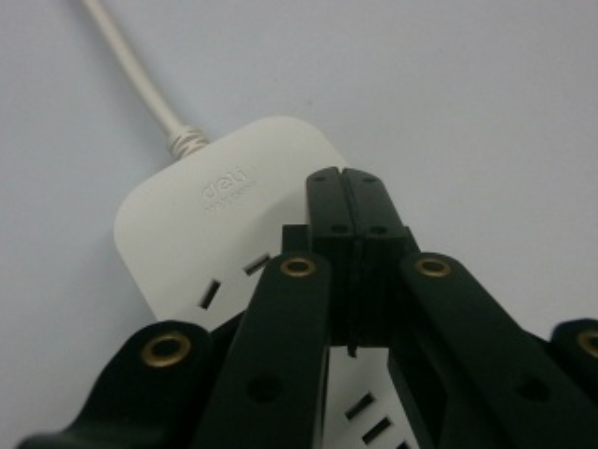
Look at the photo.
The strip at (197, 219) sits 0.112 metres from the camera.
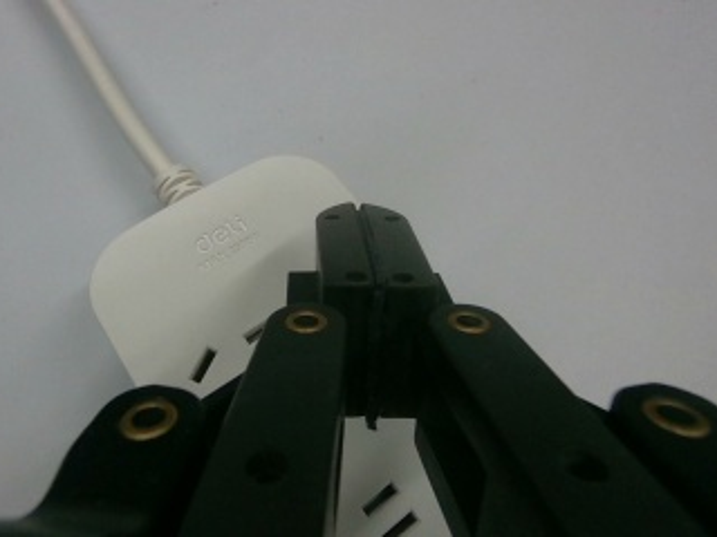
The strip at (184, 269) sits 0.111 metres from the camera.
